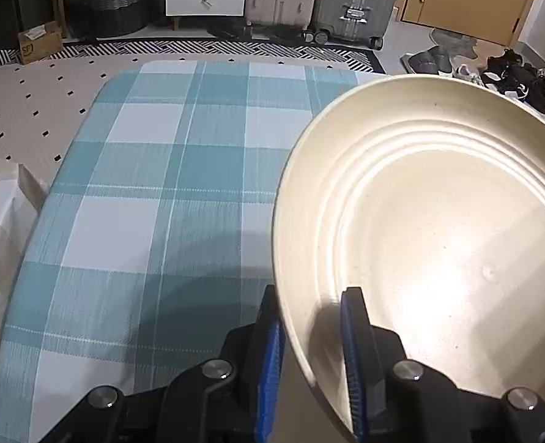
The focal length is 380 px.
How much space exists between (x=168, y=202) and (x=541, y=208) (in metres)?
0.339

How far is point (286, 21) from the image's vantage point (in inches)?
68.51

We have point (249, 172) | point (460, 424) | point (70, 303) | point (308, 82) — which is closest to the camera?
point (460, 424)

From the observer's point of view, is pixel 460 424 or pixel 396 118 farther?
pixel 396 118

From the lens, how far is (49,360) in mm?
265

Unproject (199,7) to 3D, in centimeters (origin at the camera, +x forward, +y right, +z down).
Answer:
(167.2, -40.3, -107.9)

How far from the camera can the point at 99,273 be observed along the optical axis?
32.5cm

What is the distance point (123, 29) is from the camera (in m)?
1.725

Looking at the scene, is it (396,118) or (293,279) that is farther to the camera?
(396,118)

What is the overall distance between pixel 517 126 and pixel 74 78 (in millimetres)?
1767

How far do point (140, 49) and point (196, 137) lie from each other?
1537 millimetres

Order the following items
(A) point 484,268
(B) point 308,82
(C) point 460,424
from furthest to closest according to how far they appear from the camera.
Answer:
(B) point 308,82 → (A) point 484,268 → (C) point 460,424

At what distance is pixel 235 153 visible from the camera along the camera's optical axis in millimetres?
443

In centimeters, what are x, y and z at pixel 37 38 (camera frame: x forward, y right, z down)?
(150.0, -126.2, -91.2)

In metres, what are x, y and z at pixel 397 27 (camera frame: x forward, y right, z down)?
(2.177, 0.821, -1.301)

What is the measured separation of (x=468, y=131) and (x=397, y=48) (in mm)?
2100

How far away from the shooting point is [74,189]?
38.4 centimetres

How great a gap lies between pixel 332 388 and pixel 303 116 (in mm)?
435

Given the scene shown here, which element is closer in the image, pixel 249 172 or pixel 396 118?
pixel 396 118

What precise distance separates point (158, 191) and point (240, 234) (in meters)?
0.106

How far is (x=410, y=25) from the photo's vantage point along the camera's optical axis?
226.3 cm

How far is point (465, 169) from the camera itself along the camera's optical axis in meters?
0.193

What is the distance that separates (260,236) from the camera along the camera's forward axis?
0.370 meters
